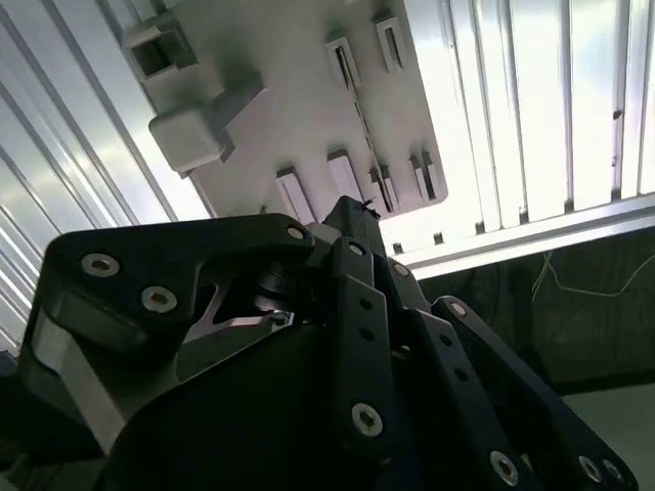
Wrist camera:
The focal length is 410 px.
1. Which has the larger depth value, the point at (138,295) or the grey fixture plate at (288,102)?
the grey fixture plate at (288,102)
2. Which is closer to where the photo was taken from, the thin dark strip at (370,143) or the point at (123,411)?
the point at (123,411)
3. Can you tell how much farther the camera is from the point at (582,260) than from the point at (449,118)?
around 985 millimetres
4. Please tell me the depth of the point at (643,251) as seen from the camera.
around 1283 millimetres
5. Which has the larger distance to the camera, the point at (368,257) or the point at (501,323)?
the point at (501,323)
